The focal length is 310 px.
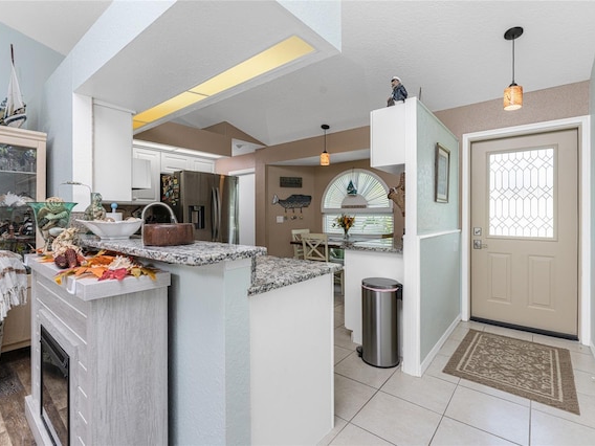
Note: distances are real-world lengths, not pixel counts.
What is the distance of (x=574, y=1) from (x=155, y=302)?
3.38 meters

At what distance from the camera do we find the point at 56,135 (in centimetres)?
249

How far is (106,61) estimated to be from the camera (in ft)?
5.50

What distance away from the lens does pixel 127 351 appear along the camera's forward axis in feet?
3.96

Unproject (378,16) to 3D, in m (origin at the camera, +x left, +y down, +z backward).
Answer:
(-0.69, -1.77, -2.62)

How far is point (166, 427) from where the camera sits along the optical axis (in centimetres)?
133

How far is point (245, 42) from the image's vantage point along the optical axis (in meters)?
1.45

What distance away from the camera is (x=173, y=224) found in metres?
1.28

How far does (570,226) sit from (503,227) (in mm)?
563

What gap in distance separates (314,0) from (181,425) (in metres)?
1.93

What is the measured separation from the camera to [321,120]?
4.64m

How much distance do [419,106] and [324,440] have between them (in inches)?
91.3

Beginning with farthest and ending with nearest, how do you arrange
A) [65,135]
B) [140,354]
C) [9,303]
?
[65,135] → [9,303] → [140,354]

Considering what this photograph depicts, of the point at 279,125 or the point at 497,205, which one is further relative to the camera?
the point at 279,125

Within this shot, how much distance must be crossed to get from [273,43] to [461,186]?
2.91m

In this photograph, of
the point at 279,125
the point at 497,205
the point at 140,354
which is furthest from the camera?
the point at 279,125

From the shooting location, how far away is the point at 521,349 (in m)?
2.79

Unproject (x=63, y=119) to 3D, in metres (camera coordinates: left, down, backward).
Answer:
(1.72, -0.76, -2.29)

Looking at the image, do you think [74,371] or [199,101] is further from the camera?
[199,101]

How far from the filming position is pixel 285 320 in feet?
4.73

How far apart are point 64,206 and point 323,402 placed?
6.00 feet

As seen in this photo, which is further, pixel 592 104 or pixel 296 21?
pixel 592 104

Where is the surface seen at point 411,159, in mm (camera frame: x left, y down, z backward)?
(-864, -482, -2323)
